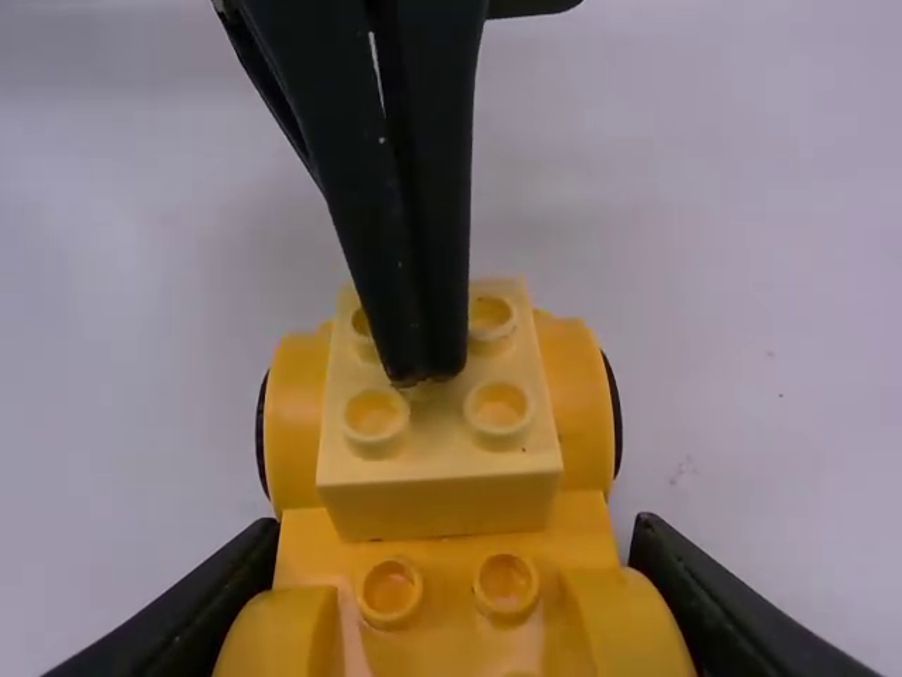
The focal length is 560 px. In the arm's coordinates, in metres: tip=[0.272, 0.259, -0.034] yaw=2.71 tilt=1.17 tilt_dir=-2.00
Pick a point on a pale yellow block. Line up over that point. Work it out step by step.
Pale yellow block: at (440, 499)
Spot straight below the gripper: (456, 547)
Error right in the picture ≈ -0.002 m
Error up in the picture ≈ -0.001 m
Picture right, in the arm's axes = (cos(yaw), sin(yaw)) = (cos(2.71), sin(2.71)) = (-0.908, 0.418)
Picture up, in the arm's axes = (-sin(yaw), cos(yaw)) = (-0.418, -0.908)
Move = error right × picture right + error up × picture up = -0.002 × (-0.908, 0.418) + (-0.001) × (-0.418, -0.908) = (0.002, 0.000) m
New position = tip + move = (0.272, 0.259) + (0.002, 0.000) = (0.274, 0.259) m
Length of the move = √(0.002² + 0.000²) = 0.002 m
Lined up already (within 0.02 m)? 0.002 < 0.02, so yes
